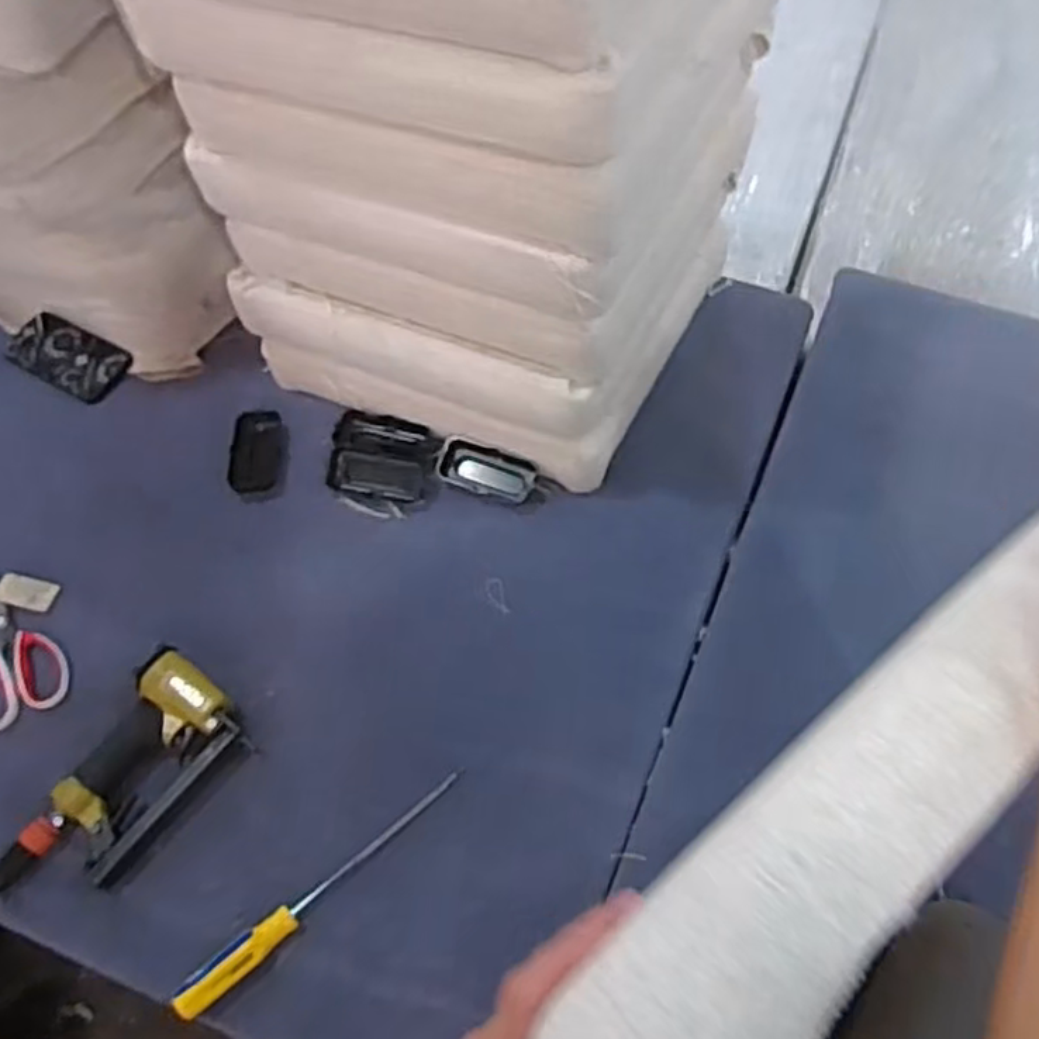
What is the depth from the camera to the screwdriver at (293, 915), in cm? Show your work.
Edges: (175, 1014), (456, 773)
Physical size parallel to the image plane: about 33.4 cm
Size in pixels = sqrt((456 - 175)^2 + (1014 - 773)^2) = 370 px
Focal length: about 910 px
Depth = focal length * physical size / size in pixels = 910 * 33.4 / 370 = 82.1 cm
